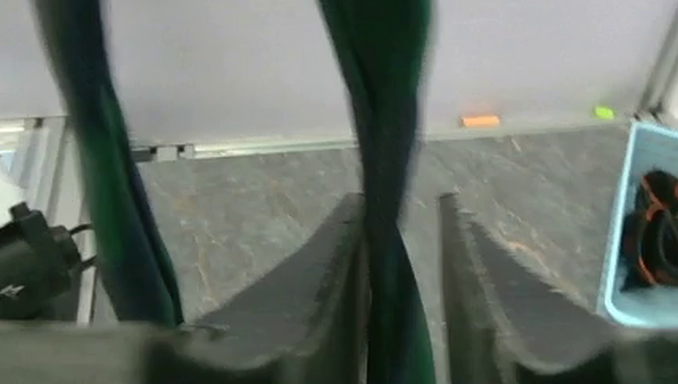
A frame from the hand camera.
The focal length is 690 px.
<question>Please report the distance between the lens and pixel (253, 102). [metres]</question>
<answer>0.836 m</answer>
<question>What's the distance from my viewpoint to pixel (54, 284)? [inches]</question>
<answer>19.7 in</answer>
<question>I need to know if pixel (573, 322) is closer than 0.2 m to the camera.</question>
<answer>yes</answer>
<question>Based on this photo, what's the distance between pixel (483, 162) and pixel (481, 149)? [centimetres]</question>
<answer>2.3 cm</answer>
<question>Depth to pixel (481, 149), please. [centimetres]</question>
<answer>81.0 cm</answer>
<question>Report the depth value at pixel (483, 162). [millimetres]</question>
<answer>793 mm</answer>
